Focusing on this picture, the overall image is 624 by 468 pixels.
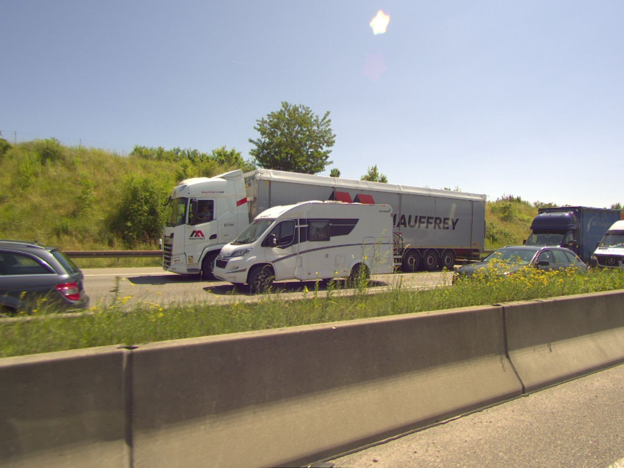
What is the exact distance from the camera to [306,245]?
11.5m

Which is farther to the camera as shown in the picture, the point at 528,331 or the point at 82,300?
the point at 528,331

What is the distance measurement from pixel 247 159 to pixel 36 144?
17.9 metres

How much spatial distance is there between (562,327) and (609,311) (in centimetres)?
121

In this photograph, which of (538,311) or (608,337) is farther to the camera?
(608,337)

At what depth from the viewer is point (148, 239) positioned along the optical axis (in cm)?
2229

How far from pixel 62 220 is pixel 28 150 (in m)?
8.88

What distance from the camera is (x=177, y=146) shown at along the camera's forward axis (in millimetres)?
38035

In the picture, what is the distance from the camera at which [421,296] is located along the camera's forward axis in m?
4.05

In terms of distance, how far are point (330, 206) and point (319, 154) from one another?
82.7 feet

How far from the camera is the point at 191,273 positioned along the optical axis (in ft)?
48.0

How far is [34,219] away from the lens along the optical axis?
2078 centimetres

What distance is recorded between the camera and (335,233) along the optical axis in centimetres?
1213

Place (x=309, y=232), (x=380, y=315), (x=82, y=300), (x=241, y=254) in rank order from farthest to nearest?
1. (x=309, y=232)
2. (x=241, y=254)
3. (x=82, y=300)
4. (x=380, y=315)

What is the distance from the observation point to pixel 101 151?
30.6 metres

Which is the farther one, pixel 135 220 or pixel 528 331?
pixel 135 220

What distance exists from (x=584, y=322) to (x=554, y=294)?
0.71 meters

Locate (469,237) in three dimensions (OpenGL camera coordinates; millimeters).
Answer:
(8528, -173, -20880)

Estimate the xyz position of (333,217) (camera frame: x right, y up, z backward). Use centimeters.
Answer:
(67, 50, -1206)

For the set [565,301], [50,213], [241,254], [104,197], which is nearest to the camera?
[565,301]

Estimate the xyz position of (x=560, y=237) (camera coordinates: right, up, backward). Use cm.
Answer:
(1190, -18, -1849)

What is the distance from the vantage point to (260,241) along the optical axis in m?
10.9

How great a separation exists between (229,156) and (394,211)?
94.0 ft
